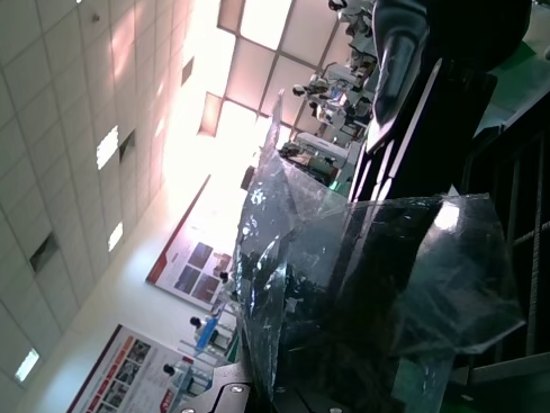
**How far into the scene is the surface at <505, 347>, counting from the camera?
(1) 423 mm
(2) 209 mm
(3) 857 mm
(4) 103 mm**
1

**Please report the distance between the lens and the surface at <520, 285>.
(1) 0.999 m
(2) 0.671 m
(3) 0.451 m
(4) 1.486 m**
3

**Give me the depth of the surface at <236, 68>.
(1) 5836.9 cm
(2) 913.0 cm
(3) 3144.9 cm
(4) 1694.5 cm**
2

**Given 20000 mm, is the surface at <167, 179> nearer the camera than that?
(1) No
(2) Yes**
2

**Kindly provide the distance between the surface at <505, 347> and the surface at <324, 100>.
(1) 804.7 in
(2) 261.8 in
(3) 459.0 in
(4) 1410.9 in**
2

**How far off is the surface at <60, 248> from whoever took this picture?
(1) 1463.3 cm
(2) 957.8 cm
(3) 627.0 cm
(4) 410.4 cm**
3

